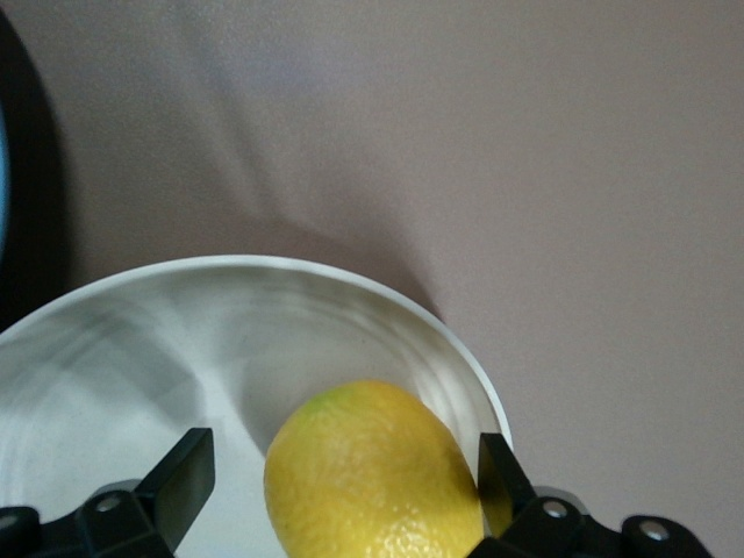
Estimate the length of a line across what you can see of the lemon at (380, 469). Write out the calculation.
Actual span ≈ 6.2 cm
Endpoints: (265, 469), (469, 469)
Span in pixels = 469 - 265 = 204 px
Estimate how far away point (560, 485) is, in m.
0.20
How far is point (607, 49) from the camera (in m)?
0.16
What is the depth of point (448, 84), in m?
0.15
